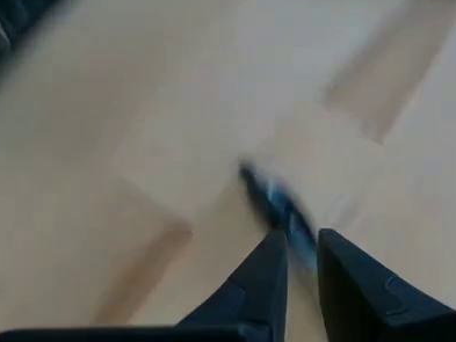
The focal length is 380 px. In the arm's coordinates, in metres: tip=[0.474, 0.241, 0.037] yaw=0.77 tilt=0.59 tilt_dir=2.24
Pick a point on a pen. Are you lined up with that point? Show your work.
Pen: pixel (274, 203)
Where the gripper would land: (283, 249)
Error right in the image ≈ -0.004 m
Error up in the image ≈ 0.016 m
Image right, in the arm's axes = (cos(yaw), sin(yaw)) = (cos(0.77), sin(0.77)) = (0.718, 0.696)
Image up, in the arm's axes = (-sin(yaw), cos(yaw)) = (-0.696, 0.718)
Move = error right × image right + error up × image up = -0.004 × (0.718, 0.696) + 0.016 × (-0.696, 0.718) = (-0.014, 0.009) m
Goal = tip + move = (0.474, 0.241) + (-0.014, 0.009) = (0.460, 0.250) m
Distance to move = √((-0.014)² + 0.009²) = 0.017 m
Lined up (within 0.02 m)? 0.017 < 0.02, so yes
